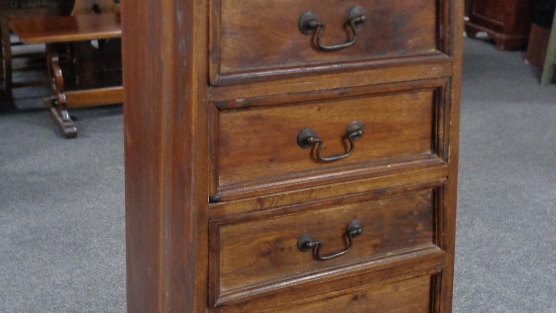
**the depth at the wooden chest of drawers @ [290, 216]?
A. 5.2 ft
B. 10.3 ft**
A

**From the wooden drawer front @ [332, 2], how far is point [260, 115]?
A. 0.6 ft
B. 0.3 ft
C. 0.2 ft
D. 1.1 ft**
A

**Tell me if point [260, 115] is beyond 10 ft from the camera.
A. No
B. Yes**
A

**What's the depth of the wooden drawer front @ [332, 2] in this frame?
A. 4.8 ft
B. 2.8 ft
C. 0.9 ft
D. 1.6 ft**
A

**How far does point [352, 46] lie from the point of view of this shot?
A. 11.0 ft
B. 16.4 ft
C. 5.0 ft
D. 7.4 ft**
C

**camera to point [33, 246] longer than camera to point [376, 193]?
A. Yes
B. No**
A

